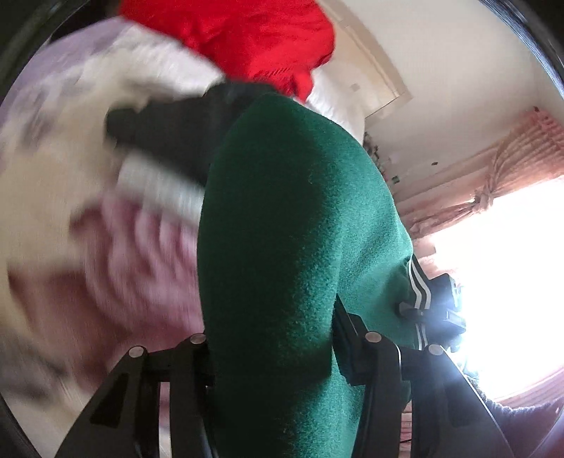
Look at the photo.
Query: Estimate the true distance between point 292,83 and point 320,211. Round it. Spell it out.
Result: seventy-nine centimetres
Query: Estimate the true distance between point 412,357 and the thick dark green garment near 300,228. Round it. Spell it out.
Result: seven centimetres
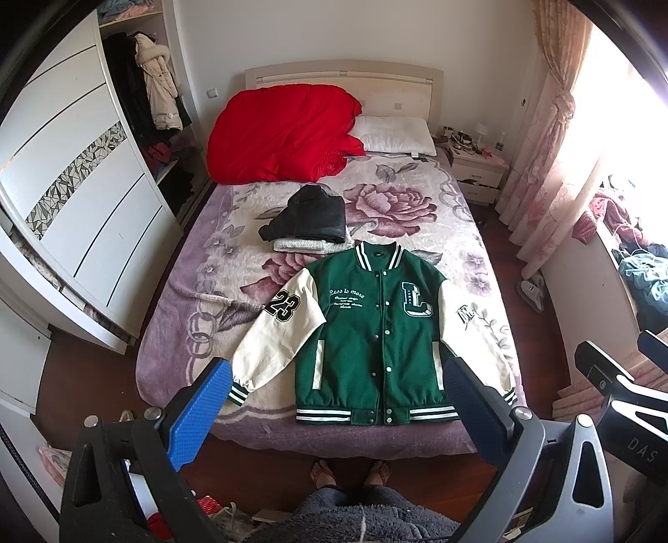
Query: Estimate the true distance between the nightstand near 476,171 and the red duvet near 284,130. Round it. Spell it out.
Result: one hundred seventy-one centimetres
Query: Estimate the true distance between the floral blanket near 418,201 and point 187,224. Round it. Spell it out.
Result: two hundred fourteen centimetres
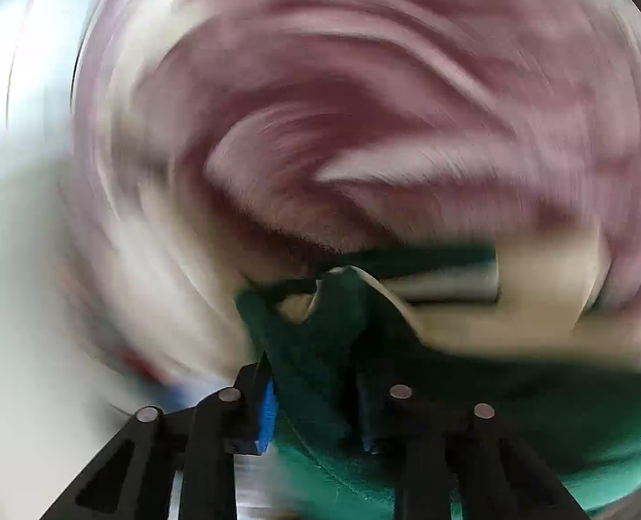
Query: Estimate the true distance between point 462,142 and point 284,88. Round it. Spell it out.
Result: eleven centimetres
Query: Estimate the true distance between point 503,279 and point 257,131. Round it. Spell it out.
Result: eighteen centimetres
